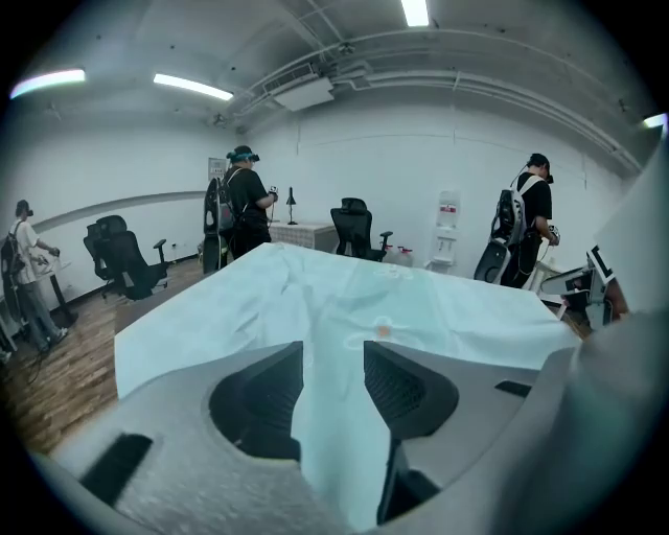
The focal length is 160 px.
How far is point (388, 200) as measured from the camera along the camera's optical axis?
2137 mm

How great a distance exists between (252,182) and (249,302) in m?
1.153

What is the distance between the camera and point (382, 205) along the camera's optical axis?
2.201 meters

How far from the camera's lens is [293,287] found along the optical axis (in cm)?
43.6

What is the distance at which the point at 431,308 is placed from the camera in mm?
366

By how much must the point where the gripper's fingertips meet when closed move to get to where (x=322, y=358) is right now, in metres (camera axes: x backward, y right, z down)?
(-0.135, -0.029, 0.107)

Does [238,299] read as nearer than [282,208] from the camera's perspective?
Yes

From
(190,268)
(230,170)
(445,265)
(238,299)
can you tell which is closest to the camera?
(238,299)

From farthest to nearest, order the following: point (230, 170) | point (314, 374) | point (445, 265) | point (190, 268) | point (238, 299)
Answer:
point (190, 268) > point (445, 265) > point (230, 170) > point (238, 299) > point (314, 374)

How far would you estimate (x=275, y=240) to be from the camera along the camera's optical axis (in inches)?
79.10

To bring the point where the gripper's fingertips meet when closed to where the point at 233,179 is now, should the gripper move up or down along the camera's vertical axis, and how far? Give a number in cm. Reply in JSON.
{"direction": "up", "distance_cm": 74.1}

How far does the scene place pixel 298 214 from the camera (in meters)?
2.891

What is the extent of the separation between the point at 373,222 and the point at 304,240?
3.765ft

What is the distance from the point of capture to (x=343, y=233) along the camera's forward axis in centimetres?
173.9

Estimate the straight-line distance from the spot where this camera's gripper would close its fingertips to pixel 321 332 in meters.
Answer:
0.206

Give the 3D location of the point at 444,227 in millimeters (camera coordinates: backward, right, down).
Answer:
(-1774, 1422, -492)

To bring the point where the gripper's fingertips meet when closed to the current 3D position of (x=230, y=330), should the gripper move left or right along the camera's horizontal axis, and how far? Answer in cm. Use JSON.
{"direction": "left", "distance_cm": 23.0}

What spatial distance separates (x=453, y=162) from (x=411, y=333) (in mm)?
2442

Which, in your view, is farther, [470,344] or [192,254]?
[192,254]

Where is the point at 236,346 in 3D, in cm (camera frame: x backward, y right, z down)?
(-25.5, -18.8, 15.6)

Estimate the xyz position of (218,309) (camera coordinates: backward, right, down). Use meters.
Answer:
(-0.334, -0.288, 0.111)

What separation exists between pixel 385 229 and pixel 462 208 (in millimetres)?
1131

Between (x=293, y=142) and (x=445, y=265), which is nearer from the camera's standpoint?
(x=445, y=265)

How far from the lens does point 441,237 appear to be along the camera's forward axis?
1756mm

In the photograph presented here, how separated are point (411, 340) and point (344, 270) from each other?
0.338 meters

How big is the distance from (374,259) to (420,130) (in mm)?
1969

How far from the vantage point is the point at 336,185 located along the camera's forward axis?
242.2cm
